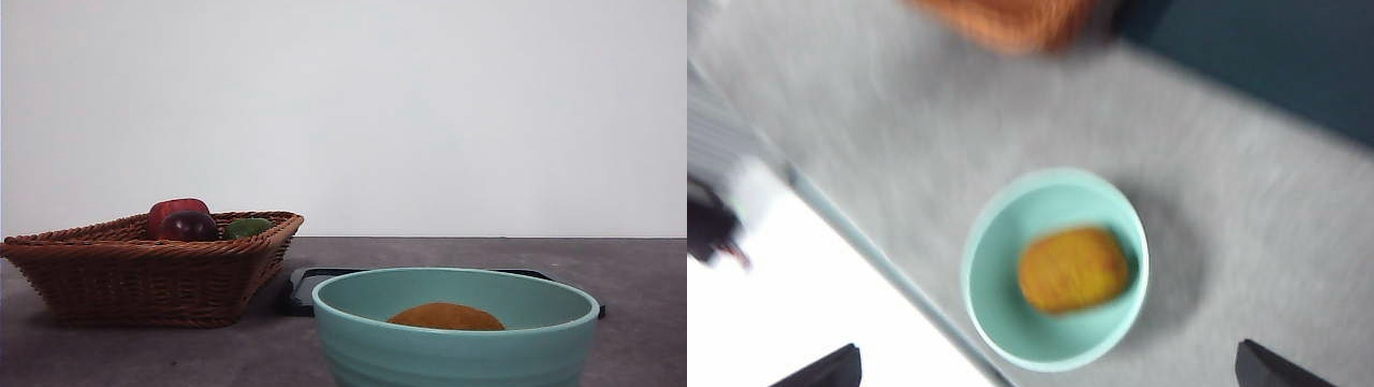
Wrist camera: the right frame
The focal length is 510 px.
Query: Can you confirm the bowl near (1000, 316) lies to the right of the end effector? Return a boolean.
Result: false
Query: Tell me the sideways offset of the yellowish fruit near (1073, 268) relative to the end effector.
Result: right by 15 mm
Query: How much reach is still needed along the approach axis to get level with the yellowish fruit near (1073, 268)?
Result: 174 mm
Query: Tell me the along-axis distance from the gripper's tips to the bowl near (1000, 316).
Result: 183 mm
